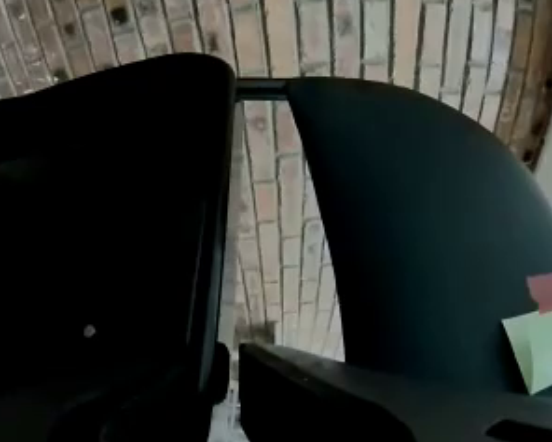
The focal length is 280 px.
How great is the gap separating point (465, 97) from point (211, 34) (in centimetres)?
52.1

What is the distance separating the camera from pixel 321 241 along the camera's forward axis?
0.750 meters

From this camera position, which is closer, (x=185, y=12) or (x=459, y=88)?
(x=185, y=12)

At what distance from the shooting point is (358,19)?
42.8 cm

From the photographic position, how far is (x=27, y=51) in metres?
0.385

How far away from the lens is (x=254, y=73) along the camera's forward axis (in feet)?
1.568

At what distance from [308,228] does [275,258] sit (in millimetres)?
135

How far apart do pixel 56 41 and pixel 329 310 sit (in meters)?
1.056

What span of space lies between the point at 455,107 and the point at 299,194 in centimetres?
39.0

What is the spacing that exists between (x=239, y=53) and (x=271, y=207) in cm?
35.0

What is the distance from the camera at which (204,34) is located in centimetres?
42.6

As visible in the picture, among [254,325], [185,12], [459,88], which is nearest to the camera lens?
[185,12]

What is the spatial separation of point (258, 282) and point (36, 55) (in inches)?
32.11

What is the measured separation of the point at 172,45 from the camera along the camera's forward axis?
43.0 centimetres

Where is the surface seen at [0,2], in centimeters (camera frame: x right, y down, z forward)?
(-53.5, -44.9, 30.8)

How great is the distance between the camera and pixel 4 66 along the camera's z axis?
390 mm

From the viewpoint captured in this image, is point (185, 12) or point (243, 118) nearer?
point (185, 12)

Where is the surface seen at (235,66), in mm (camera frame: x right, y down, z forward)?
(-66, -281, 467)

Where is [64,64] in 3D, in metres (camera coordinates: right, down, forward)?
(-0.414, -0.318, 0.419)

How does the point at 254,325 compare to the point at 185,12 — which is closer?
the point at 185,12

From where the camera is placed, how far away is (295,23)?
42.7 cm

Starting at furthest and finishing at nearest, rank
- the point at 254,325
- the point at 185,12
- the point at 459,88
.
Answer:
the point at 254,325 → the point at 459,88 → the point at 185,12

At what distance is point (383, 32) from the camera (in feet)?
1.457
